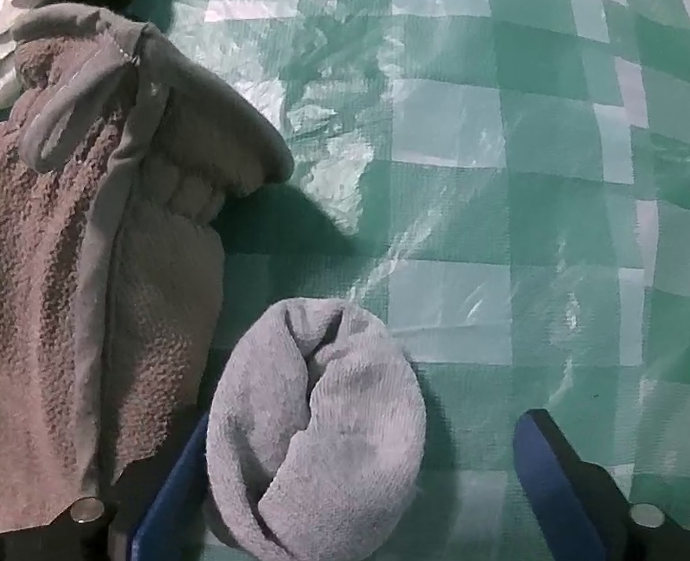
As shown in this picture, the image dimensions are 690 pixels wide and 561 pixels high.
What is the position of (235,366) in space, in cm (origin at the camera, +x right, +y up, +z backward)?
(-2.4, -1.8, -10.2)

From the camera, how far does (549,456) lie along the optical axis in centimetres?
8.9

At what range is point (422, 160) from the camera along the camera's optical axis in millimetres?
143

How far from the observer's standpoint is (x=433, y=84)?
0.148m

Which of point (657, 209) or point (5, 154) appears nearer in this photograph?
point (5, 154)

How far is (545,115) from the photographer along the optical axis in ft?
0.472

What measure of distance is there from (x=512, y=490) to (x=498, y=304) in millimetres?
54

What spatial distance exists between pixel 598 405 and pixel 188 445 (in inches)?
4.41

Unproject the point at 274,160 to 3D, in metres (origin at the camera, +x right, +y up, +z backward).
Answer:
(-0.017, 0.029, -0.115)

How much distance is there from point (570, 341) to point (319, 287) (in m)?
0.075

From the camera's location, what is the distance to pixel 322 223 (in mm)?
141

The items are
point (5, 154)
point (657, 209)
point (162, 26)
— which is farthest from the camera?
point (162, 26)

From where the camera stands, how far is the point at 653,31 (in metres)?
0.149

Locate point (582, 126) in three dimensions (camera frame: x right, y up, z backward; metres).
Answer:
(0.079, 0.052, -0.143)

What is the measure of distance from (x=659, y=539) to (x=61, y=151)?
127 mm

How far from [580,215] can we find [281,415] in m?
0.106

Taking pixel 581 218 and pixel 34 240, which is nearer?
pixel 34 240

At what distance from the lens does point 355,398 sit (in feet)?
0.338

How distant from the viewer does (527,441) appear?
10.2 centimetres

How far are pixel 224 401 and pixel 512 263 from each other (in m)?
0.089

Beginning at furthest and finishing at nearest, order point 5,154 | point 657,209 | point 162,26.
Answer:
point 162,26 > point 657,209 > point 5,154

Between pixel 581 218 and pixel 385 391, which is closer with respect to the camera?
pixel 385 391

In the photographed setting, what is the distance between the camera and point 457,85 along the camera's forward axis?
0.147 metres
